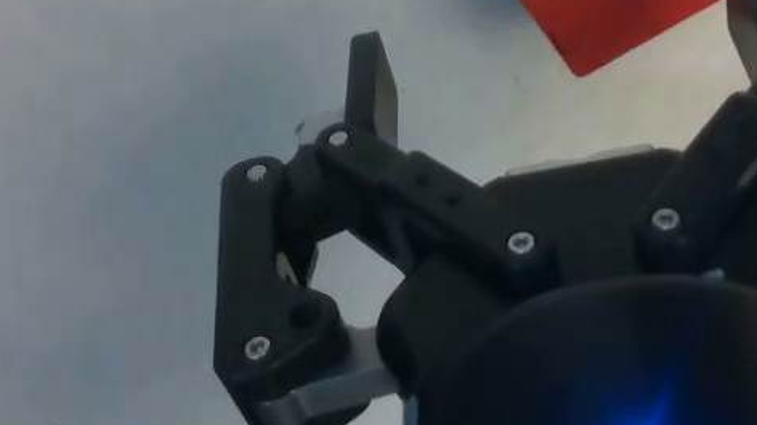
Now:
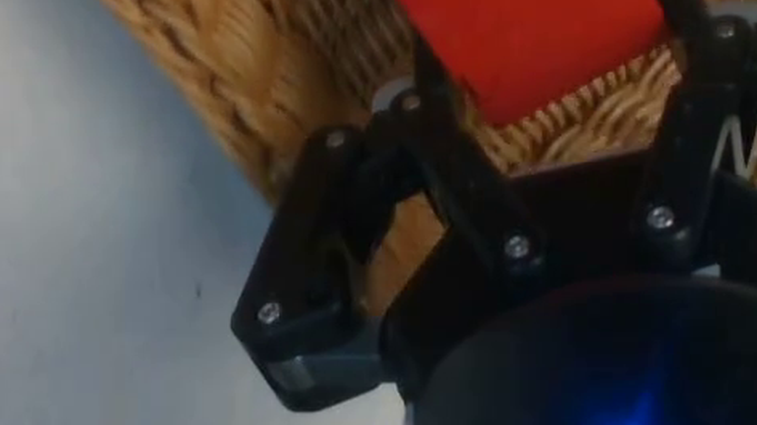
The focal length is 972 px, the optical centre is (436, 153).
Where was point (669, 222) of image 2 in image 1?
moved
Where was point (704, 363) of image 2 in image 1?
on the gripper
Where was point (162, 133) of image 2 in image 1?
out of view
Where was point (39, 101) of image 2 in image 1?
out of view
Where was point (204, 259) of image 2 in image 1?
out of view
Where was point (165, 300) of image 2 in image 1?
out of view
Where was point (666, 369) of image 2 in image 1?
on the gripper
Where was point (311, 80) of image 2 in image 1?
out of view
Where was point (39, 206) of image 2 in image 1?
out of view
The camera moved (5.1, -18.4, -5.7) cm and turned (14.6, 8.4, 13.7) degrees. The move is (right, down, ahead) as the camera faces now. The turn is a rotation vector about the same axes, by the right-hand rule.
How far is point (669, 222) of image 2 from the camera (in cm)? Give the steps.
Match in image 1: it moved, so can't triangulate
Depth by eye: about 13.4 cm
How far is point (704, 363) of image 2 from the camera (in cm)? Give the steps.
Match in image 1: it moves with the camera, so can't triangulate
Depth by eye: about 11.0 cm
